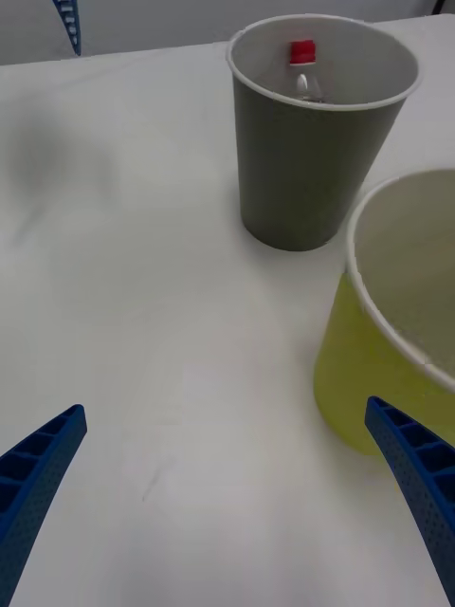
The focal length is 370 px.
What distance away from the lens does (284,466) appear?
0.380 m

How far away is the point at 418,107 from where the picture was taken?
2.480 feet

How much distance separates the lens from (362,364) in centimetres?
26.9

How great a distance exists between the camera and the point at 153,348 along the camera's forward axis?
1.456 ft

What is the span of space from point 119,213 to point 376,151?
14.24 inches

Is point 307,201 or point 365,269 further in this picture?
point 307,201

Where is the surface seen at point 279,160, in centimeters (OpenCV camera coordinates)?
(6.1, -16.1, 41.1)

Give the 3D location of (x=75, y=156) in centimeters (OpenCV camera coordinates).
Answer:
(-25.1, -25.3, 62.7)

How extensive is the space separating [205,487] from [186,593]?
0.086m

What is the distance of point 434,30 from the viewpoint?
3.192 feet

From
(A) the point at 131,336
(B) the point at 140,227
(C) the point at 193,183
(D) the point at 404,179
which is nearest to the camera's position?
(D) the point at 404,179

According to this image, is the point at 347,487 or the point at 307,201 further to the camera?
the point at 307,201

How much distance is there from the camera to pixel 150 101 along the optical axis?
2.432ft

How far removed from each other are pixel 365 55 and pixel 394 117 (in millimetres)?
130

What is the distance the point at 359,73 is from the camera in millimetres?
468

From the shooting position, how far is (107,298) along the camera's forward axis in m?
0.477

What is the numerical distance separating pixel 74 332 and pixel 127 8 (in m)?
1.261

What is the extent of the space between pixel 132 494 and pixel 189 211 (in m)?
0.396

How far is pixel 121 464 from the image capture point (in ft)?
1.215

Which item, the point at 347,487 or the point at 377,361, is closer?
the point at 377,361

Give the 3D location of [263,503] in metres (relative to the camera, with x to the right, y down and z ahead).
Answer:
(0.039, 0.192, 0.360)

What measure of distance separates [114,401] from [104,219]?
282mm

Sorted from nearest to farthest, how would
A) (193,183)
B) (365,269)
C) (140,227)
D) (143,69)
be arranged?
(365,269) → (140,227) → (193,183) → (143,69)
